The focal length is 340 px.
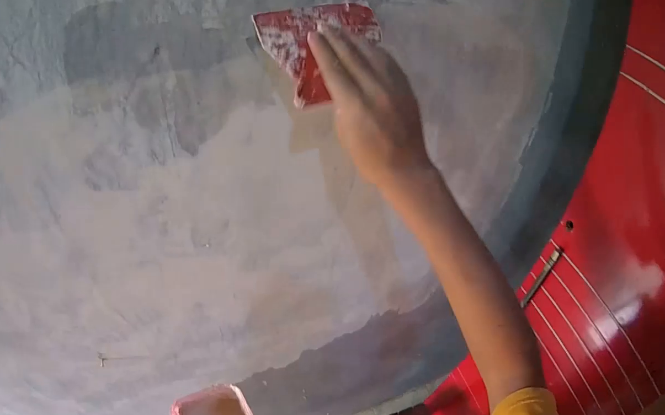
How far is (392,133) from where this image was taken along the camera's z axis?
28.4cm

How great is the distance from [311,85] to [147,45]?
0.521ft

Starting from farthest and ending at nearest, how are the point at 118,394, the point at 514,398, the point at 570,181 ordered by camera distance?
the point at 570,181 → the point at 118,394 → the point at 514,398

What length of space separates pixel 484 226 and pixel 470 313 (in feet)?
1.465

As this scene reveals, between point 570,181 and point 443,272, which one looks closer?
point 443,272

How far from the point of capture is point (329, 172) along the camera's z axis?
17.47 inches

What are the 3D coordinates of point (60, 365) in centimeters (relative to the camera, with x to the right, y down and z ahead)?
(-51.0, 30.3, 43.9)

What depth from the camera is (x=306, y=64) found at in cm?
28.9

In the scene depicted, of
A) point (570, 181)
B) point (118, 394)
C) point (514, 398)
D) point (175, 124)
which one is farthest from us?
point (570, 181)

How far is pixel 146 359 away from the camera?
1.712ft

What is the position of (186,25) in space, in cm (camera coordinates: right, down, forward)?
(-12.7, -17.2, 26.0)

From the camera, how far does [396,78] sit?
0.294 m

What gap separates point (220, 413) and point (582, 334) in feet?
2.278

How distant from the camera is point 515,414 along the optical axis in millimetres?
236

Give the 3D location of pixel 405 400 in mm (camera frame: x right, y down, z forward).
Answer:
(395, 937, 1460)

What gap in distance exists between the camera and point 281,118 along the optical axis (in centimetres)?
36.6

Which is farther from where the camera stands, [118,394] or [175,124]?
[118,394]

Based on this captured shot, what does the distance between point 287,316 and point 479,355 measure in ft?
1.290

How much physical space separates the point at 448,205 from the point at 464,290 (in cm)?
8.1

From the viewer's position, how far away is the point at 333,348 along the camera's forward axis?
30.61 inches

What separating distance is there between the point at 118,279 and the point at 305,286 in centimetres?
30.8

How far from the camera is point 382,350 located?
92.7 centimetres

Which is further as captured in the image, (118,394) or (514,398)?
(118,394)
